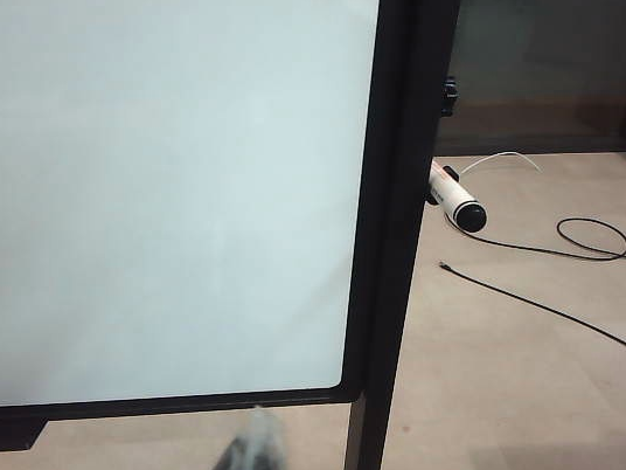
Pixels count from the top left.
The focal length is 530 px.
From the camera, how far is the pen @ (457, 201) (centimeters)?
27.7 centimeters

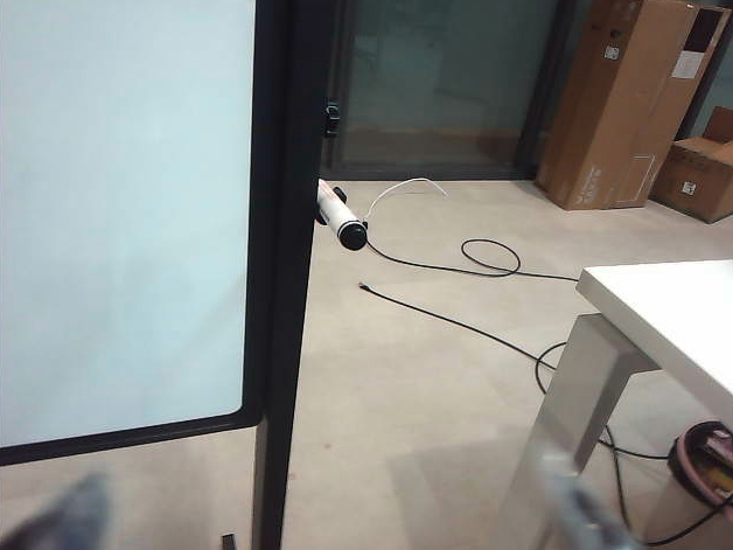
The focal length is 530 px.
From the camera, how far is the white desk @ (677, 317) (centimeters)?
43.8 centimeters

